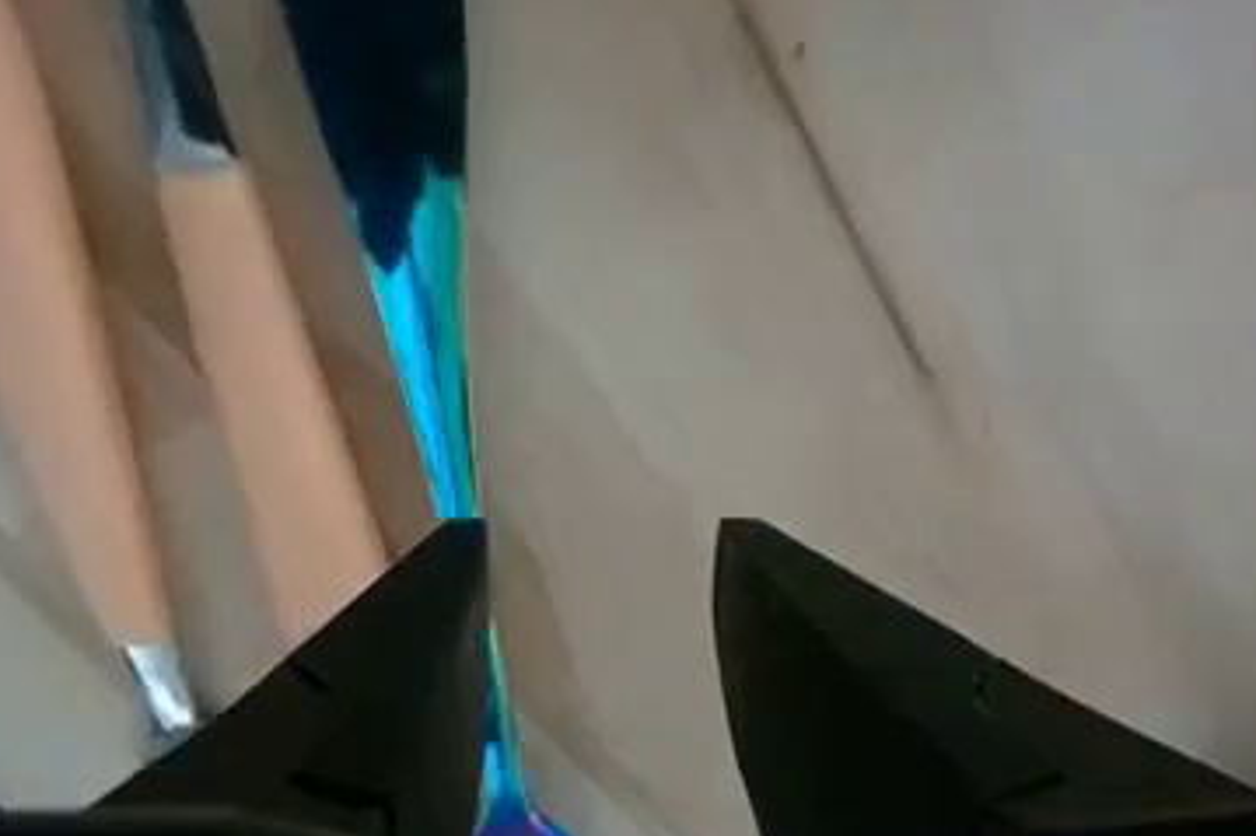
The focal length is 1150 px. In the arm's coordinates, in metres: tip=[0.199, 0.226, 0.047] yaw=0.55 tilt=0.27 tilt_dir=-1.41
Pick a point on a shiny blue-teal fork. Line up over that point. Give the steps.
Shiny blue-teal fork: at (414, 320)
Where the gripper would land: (645, 314)
Gap right in the picture: about -0.028 m
Gap up in the picture: about 0.003 m
Picture right, in the arm's axes = (cos(yaw), sin(yaw)) = (cos(0.55), sin(0.55)) = (0.853, 0.523)
Picture up, in the arm's axes = (-sin(yaw), cos(yaw)) = (-0.523, 0.853)
Move = gap right * picture right + gap up * picture up = -0.028 * (0.853, 0.523) + 0.003 * (-0.523, 0.853) = (-0.025, -0.012) m
Goal = tip + move = (0.199, 0.226) + (-0.025, -0.012) = (0.174, 0.214) m
Distance to move = sqrt((-0.025)^2 + (-0.012)^2) = 0.028 m
Lined up already (within 0.02 m)? 0.028 >= 0.02, so no
